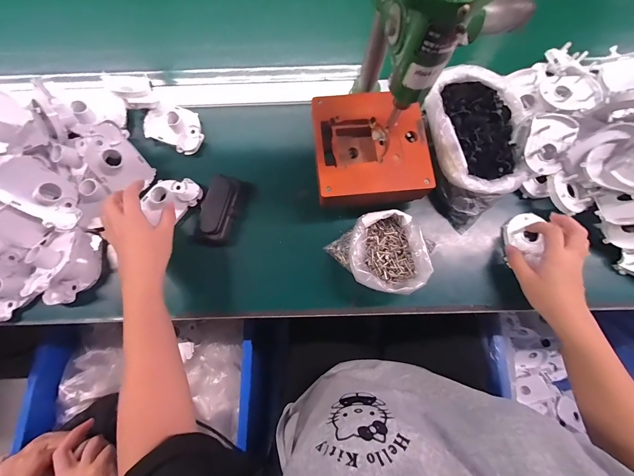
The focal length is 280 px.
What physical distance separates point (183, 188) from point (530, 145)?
518 mm

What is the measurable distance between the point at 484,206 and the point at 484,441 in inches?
11.41

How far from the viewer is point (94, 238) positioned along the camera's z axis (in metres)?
0.426

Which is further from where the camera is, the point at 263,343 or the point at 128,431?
the point at 263,343

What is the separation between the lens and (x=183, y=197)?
1.420ft

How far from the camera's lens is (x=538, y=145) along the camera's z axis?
40.9 cm

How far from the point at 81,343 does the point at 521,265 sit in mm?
778

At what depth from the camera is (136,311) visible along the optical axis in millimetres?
332

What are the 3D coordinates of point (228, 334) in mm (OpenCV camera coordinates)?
(-177, 193, 569)

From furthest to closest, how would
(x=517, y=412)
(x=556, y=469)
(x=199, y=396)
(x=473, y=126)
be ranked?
1. (x=199, y=396)
2. (x=473, y=126)
3. (x=517, y=412)
4. (x=556, y=469)

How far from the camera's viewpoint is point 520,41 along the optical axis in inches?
33.53

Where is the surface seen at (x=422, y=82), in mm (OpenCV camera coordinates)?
(97, -143, 261)

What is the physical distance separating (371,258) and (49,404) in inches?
26.52

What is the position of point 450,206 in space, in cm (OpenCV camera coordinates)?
(19.6, -4.7, 41.8)

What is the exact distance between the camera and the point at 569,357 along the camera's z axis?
341 mm

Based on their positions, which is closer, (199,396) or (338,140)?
(338,140)

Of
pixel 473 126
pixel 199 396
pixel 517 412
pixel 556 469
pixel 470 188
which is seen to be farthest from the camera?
pixel 199 396

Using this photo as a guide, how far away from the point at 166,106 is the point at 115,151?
11.8 centimetres

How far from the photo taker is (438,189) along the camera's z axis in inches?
16.66

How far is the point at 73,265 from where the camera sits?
39.4 centimetres

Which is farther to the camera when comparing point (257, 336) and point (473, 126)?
point (257, 336)

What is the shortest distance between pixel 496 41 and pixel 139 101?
41.71 inches

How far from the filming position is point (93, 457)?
405mm
